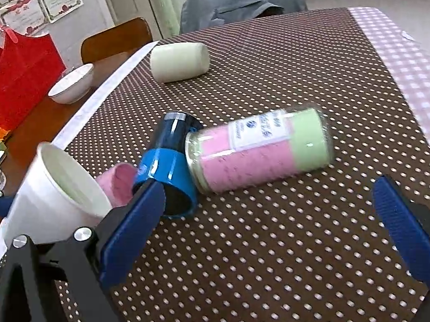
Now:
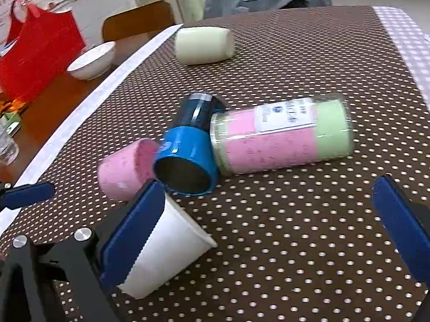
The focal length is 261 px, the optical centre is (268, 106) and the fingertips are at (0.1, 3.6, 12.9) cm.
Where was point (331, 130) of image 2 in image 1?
[308, 141]
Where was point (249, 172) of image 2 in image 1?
[229, 190]
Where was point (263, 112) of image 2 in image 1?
[236, 128]
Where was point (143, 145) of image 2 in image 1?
[121, 170]
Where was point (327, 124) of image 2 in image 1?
[304, 135]
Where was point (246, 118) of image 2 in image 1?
[220, 135]
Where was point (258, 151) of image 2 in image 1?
[234, 168]
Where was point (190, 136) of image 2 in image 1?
[166, 158]
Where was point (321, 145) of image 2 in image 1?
[298, 157]
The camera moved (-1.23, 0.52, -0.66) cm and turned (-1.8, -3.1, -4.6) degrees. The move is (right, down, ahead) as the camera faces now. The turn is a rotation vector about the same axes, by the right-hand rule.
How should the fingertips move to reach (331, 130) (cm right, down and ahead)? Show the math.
In image 1: (308, 141)
Lens distortion: too large to triangulate
Depth ≈ 23.0 cm
Right of the camera ≈ 5.7 cm
Down from the camera ≈ 2.2 cm
Offset = (right, down, depth) - fingertips = (5.7, 2.2, 23.0) - (0.1, 3.6, 12.9) = (5.6, -1.4, 10.1) cm
If I closed now, would that point be between the fingertips? no
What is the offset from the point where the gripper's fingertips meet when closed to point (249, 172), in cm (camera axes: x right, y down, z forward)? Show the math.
In image 1: (229, 190)
Lens distortion: too large to triangulate
Depth ≈ 25.7 cm
Right of the camera ≈ -1.9 cm
Down from the camera ≈ 6.7 cm
Offset = (right, down, depth) - fingertips = (-1.9, 6.7, 25.7) - (0.1, 3.6, 12.9) = (-2.0, 3.1, 12.8) cm
If I closed now, would that point be between the fingertips? no
